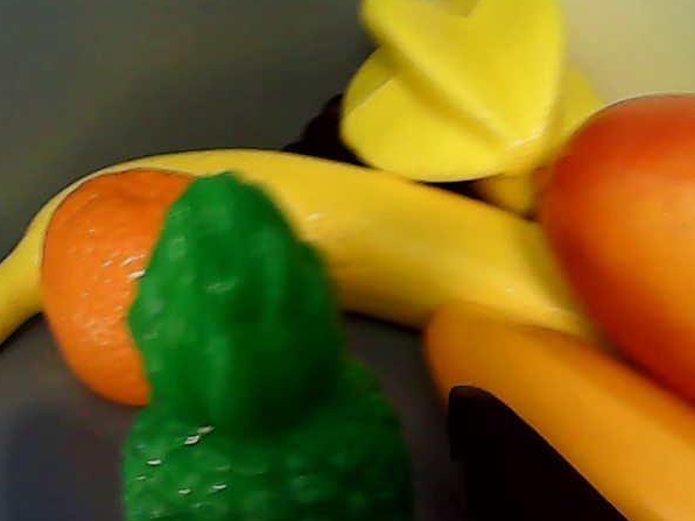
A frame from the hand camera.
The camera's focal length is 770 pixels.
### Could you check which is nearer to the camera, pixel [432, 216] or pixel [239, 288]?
Pixel [239, 288].

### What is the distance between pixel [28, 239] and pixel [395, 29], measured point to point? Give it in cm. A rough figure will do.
10 centimeters.

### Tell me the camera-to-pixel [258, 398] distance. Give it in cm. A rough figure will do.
8 centimeters.

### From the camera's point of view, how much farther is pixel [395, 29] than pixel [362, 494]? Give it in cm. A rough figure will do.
9 centimeters.

